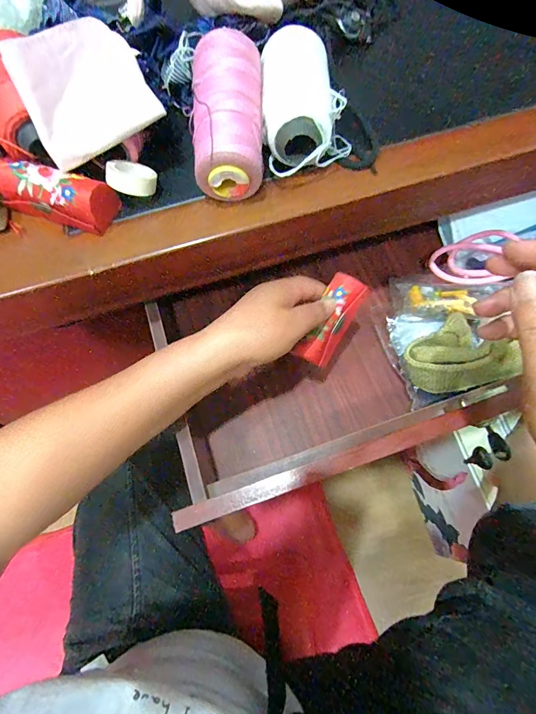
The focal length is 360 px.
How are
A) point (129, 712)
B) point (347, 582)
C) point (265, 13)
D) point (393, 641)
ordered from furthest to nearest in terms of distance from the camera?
1. point (347, 582)
2. point (393, 641)
3. point (265, 13)
4. point (129, 712)

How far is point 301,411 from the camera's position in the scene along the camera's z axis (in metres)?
0.403

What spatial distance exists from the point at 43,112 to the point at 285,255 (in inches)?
7.81

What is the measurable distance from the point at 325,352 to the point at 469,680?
1.000ft

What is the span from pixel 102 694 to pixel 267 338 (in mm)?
249

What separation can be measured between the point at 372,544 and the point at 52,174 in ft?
3.000

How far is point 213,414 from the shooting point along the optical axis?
40.2cm

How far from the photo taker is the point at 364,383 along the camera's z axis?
40.7cm

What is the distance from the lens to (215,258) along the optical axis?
29.8cm

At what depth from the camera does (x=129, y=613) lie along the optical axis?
0.420 metres

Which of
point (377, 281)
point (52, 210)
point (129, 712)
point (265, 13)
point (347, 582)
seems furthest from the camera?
point (347, 582)

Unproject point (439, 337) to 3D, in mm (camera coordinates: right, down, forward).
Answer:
(168, -19, 351)

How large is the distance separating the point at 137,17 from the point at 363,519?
95.2 centimetres

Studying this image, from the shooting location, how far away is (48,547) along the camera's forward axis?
876 mm

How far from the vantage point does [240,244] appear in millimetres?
291

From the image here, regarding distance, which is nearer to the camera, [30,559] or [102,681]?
[102,681]

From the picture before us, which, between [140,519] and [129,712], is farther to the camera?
[140,519]

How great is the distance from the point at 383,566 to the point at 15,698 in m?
0.795

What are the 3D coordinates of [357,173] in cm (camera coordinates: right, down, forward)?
(7.1, -14.6, 28.5)

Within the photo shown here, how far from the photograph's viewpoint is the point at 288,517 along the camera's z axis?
2.875ft

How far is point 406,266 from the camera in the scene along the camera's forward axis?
453mm

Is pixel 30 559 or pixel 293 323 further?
pixel 30 559

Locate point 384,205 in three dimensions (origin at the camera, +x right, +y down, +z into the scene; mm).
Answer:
(96, -125, 297)
